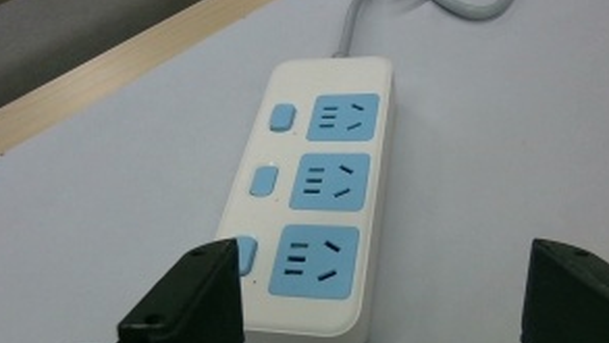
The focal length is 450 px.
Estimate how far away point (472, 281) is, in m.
0.208
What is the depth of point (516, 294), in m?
0.202
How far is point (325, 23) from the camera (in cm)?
33.4
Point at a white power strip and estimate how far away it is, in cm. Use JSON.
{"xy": [314, 200], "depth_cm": 20.5}
